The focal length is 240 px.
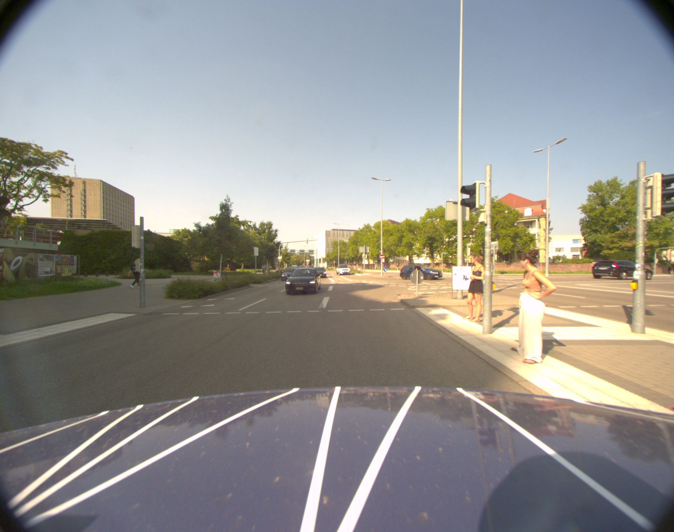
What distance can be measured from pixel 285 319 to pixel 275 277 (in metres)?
21.8

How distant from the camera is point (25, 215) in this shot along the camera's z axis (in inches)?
1258

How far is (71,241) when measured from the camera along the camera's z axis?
28856 millimetres

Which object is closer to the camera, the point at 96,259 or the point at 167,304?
the point at 167,304

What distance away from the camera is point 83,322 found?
7337mm

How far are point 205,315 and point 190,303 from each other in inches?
129

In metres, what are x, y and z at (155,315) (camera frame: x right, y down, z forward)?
(-6.65, 1.70, 8.63)

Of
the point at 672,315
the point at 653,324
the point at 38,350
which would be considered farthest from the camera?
the point at 672,315

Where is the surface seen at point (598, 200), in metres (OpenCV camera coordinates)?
(63.23, -16.63, 57.47)

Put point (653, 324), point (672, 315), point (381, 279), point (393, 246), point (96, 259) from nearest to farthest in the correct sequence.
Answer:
point (653, 324) → point (672, 315) → point (381, 279) → point (96, 259) → point (393, 246)

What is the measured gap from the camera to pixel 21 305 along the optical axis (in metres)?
9.23

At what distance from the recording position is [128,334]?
6.14 meters

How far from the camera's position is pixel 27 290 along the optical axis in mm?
11323

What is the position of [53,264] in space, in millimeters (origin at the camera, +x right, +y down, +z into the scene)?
(-16636, -262, 13809)

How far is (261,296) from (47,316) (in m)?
7.61

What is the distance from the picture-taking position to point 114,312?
28.7 feet

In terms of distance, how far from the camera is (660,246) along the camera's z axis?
50018 millimetres

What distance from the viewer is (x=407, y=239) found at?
71212 millimetres

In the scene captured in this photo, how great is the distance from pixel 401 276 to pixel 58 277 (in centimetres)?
2531

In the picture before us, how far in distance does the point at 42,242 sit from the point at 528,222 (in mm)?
89015

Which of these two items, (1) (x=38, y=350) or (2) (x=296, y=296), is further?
(2) (x=296, y=296)

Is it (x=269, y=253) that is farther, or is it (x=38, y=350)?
(x=269, y=253)

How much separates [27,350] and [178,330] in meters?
2.70
